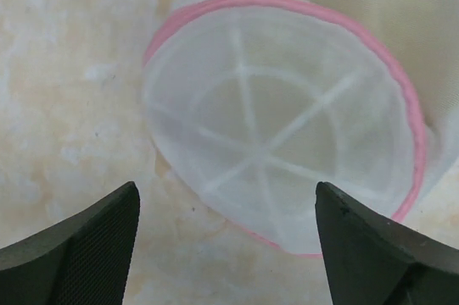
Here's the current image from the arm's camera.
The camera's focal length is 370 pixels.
Are my finger tips less than 4 cm off from the laundry bag at pixel (330,55)?
Answer: no
